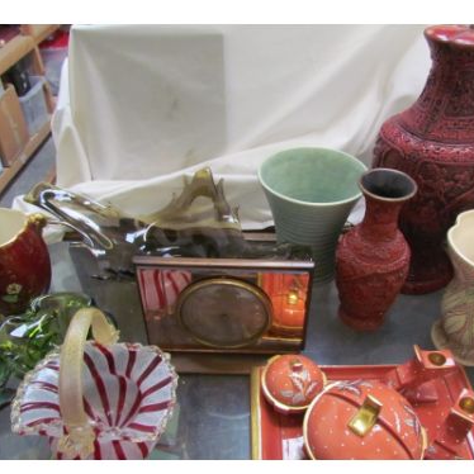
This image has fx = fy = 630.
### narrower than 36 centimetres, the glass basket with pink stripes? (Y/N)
Y

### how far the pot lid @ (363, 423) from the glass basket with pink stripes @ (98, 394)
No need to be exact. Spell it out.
Twenty-nine centimetres

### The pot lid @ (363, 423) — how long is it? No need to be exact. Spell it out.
Twelve centimetres

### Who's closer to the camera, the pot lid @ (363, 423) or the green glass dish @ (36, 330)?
The pot lid

